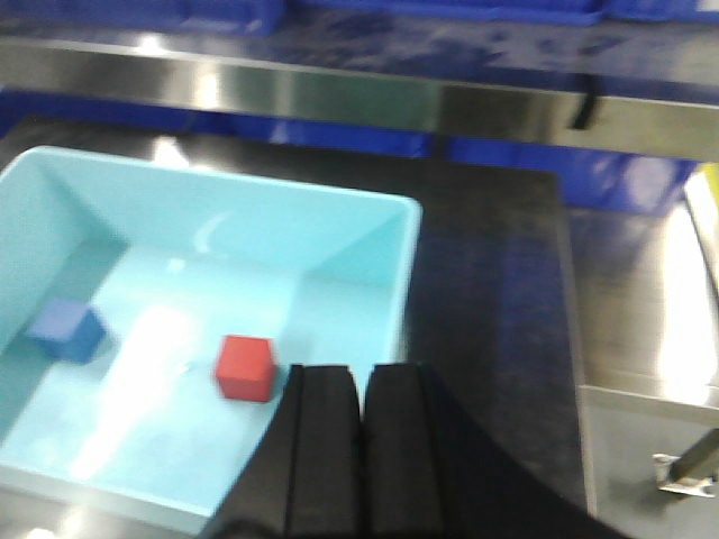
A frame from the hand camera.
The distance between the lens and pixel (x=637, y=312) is 91.4 centimeters.
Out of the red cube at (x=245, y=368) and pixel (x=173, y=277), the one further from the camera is pixel (x=173, y=277).
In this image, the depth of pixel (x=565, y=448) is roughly 39.1 centimeters.
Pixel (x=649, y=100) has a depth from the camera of 51.4 centimeters.
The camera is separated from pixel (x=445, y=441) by 8.7 centimeters.
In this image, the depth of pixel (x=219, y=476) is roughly 36.3 centimeters.
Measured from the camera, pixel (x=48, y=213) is 47.6 centimeters away.
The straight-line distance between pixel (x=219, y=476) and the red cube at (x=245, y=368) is 7.0 centimeters.
